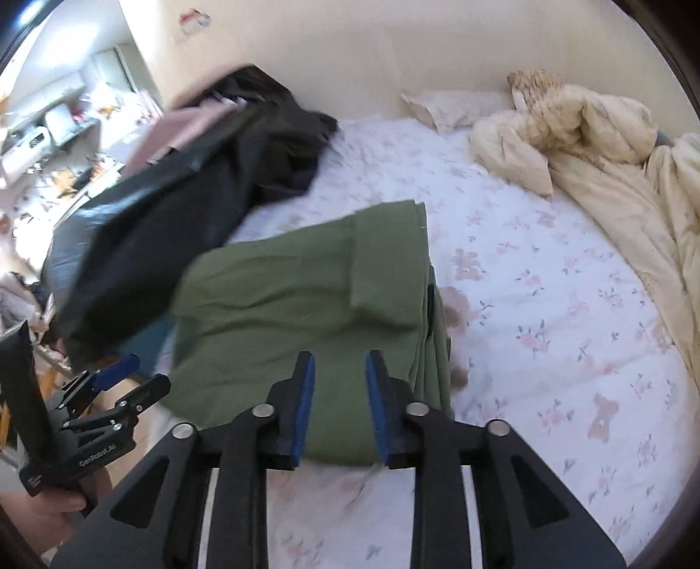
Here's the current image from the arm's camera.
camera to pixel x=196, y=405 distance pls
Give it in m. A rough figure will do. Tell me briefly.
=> From where the picture was taken, pixel x=196, y=405 is about 0.20 m away.
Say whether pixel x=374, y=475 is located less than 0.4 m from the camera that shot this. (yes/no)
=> Yes.
